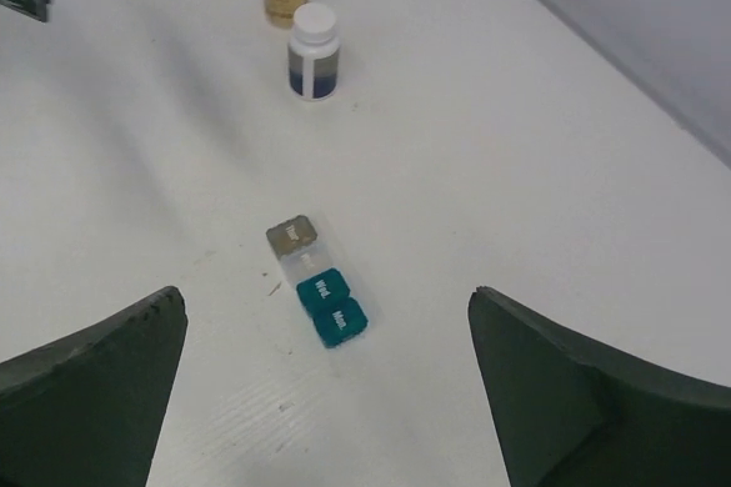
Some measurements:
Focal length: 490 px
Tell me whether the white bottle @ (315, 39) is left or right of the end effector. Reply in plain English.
With the gripper as reference, the white bottle @ (315, 39) sits to the left.
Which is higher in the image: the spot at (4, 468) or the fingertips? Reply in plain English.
In the image, the fingertips appear higher than the spot at (4, 468).
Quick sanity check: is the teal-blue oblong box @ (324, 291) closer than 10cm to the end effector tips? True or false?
false
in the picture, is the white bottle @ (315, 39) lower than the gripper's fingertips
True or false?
False.
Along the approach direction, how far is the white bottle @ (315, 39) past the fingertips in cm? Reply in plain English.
Depth-wise, along the approach, the white bottle @ (315, 39) lies in front of the fingers by 33.9cm.
